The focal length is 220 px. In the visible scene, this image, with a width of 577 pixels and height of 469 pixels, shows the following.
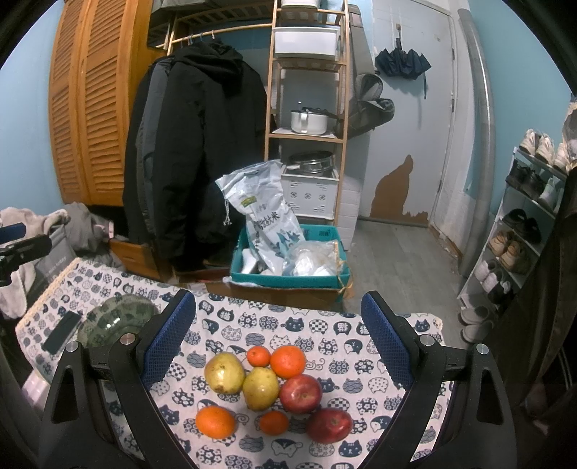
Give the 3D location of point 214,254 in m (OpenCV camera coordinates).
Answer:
(-0.312, 0.103, 1.045)

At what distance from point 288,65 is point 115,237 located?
1194 millimetres

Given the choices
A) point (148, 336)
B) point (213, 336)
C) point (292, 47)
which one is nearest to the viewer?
point (148, 336)

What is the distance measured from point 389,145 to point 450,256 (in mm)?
933

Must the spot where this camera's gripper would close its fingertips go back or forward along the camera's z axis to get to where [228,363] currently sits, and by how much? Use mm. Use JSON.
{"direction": "forward", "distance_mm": 186}

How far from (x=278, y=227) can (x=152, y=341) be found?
0.66m

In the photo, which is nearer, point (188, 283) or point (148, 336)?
point (148, 336)

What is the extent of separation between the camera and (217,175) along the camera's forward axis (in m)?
0.67

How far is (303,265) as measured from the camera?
65.4 centimetres

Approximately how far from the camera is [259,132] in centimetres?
81.5

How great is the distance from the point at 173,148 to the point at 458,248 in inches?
73.20

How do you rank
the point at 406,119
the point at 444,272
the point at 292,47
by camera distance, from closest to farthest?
1. the point at 292,47
2. the point at 444,272
3. the point at 406,119

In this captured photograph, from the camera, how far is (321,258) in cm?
65.4

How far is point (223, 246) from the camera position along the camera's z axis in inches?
31.35

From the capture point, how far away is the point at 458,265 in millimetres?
1180

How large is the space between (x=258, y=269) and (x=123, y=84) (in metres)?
0.86

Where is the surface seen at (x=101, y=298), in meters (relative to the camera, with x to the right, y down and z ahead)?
(-0.499, 0.183, 0.460)

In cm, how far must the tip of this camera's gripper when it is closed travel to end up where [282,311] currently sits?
36.3

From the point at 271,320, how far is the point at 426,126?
166.8cm

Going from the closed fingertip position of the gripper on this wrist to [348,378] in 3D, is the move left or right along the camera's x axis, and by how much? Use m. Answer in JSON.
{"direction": "right", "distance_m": 0.134}

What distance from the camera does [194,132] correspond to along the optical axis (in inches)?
23.60

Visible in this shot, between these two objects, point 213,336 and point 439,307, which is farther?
point 439,307

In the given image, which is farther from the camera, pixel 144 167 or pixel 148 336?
pixel 144 167

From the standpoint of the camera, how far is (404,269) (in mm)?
1195

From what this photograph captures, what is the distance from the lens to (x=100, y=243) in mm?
878

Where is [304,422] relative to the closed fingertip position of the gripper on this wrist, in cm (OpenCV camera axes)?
(4.2, 28.2, 14.5)

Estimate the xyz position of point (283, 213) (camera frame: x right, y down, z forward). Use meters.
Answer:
(0.016, -0.069, 0.753)
